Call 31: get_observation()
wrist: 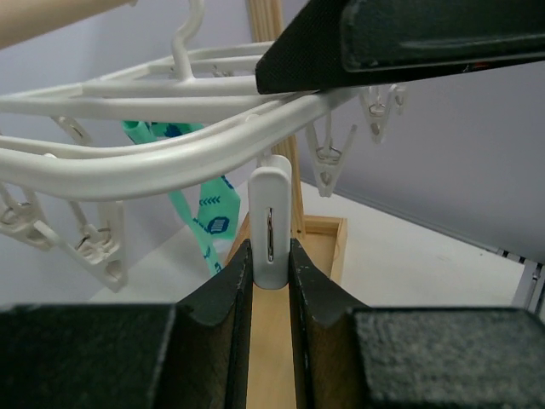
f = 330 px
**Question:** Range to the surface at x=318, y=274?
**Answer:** Roughly 100 mm.

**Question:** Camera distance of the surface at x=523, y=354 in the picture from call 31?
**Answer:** Roughly 31 mm.

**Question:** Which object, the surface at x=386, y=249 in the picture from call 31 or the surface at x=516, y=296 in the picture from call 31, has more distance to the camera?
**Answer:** The surface at x=386, y=249 in the picture from call 31.

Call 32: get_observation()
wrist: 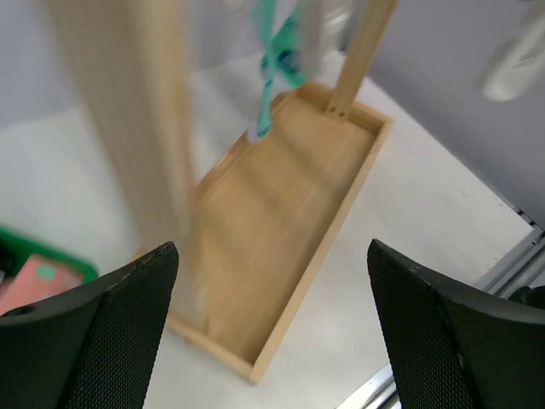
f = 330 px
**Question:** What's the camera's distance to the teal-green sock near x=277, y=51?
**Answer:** Roughly 504 mm.

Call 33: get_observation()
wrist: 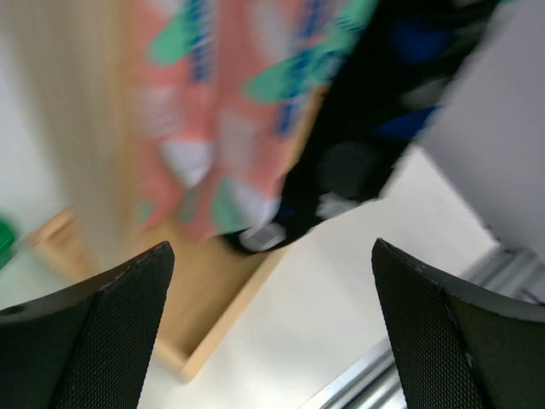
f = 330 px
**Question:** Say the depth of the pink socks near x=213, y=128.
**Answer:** Roughly 282 mm.

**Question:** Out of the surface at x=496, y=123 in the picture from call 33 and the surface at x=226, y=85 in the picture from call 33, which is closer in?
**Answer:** The surface at x=226, y=85 in the picture from call 33.

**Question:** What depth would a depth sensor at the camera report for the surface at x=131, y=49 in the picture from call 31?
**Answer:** Roughly 629 mm.

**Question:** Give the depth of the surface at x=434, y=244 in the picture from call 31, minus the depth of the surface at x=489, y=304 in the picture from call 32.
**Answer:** 643 mm.

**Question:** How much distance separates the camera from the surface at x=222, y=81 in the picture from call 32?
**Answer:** Roughly 767 mm.

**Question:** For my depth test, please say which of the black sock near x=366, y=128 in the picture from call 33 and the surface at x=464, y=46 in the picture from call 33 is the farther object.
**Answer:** The black sock near x=366, y=128 in the picture from call 33.

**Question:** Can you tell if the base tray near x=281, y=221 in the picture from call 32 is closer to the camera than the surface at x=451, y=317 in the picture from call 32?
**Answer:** No.

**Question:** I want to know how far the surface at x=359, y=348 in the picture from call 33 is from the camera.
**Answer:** Roughly 485 mm.

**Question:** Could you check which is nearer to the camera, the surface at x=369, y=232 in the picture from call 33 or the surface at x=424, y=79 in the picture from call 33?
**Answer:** The surface at x=424, y=79 in the picture from call 33.

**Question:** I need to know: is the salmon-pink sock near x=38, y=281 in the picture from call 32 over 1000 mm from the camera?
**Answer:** No.

